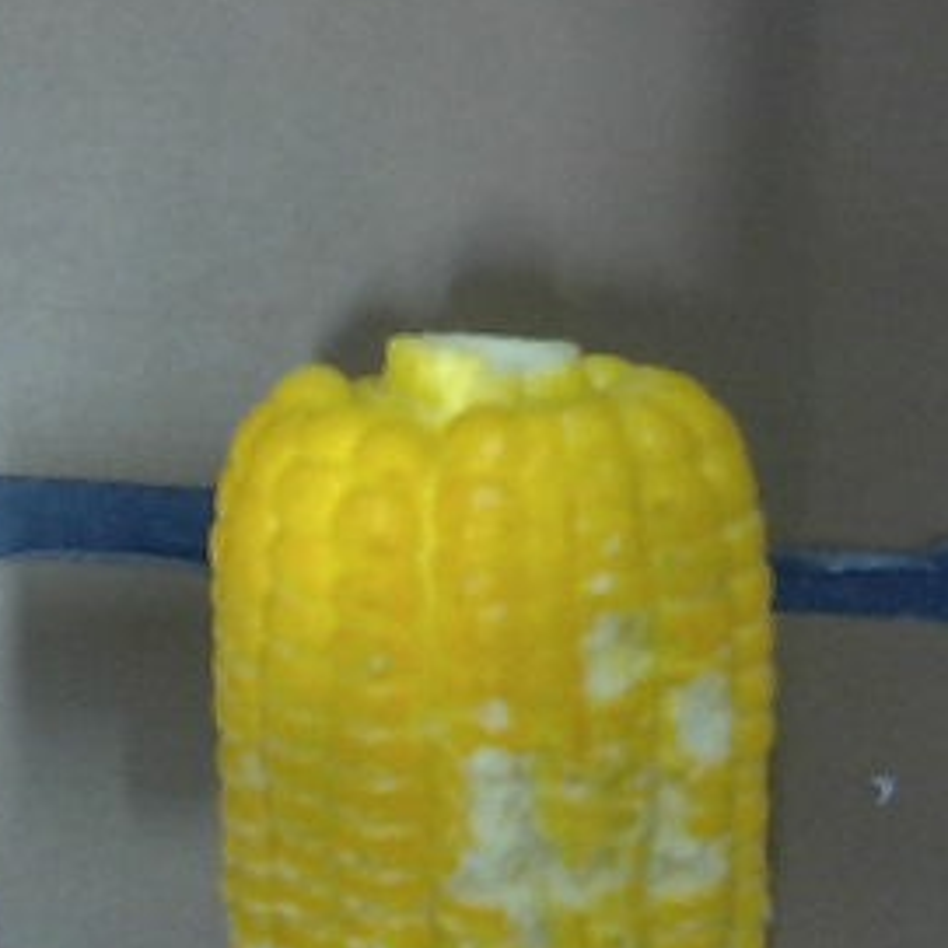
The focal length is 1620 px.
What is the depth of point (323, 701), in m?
0.133
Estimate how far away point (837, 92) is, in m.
0.167
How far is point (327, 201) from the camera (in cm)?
17.1
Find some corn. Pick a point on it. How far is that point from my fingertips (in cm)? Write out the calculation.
Where the fingertips would meet: at (474, 931), depth: about 16.0 cm
Corn: at (498, 767), depth: about 12.8 cm
Forward = object depth - fingertip depth = 12.8 - 16.0 = -3.2 cm
Right of the fingertips: about -0.1 cm
Down from the fingertips: about -2.4 cm
Total distance = sqrt(forward^2 + right^2 + down^2) = sqrt((-3.2)^2 + (-0.1)^2 + (-2.4)^2) = 4.0 cm
